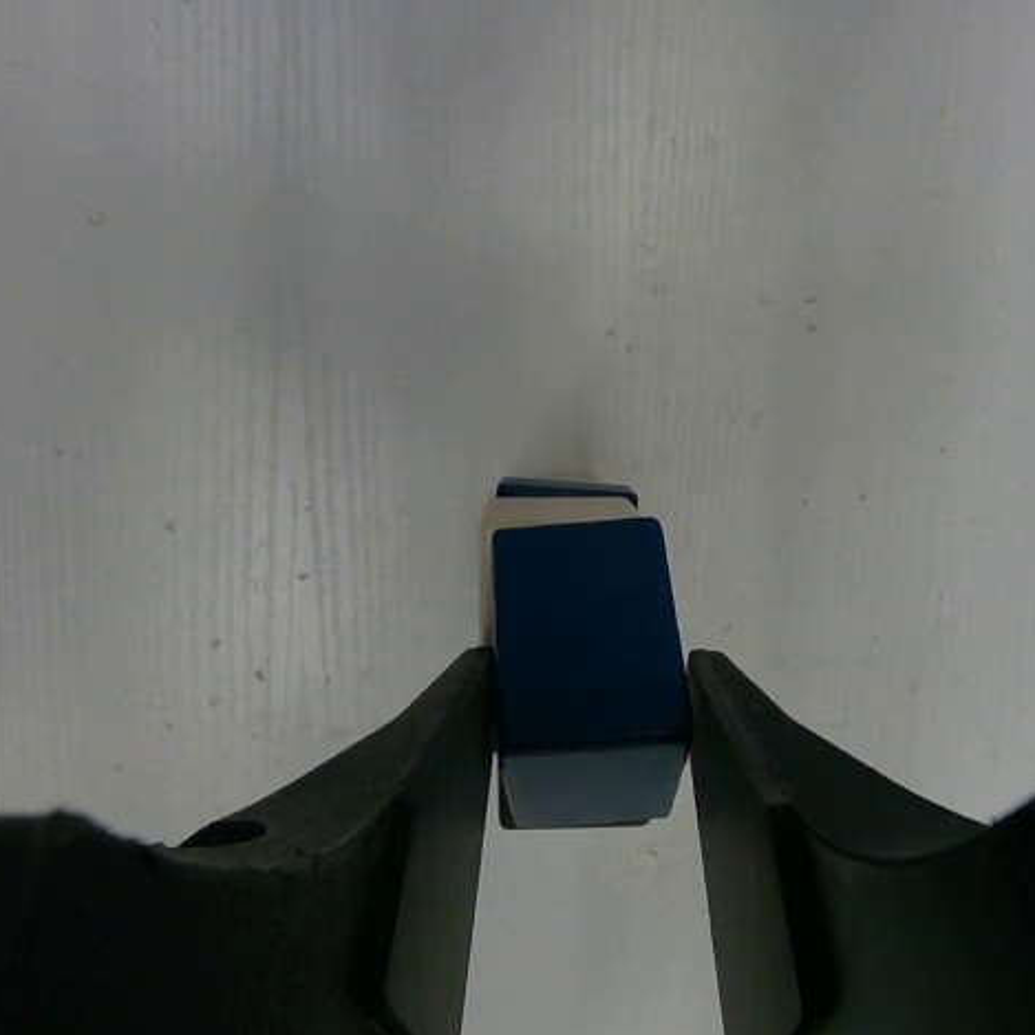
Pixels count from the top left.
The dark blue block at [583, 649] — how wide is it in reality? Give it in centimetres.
The span of the dark blue block at [583, 649] from edge to edge is 2.9 cm.

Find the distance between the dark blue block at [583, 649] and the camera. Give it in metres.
The z-distance from the camera to the dark blue block at [583, 649] is 0.136 m.

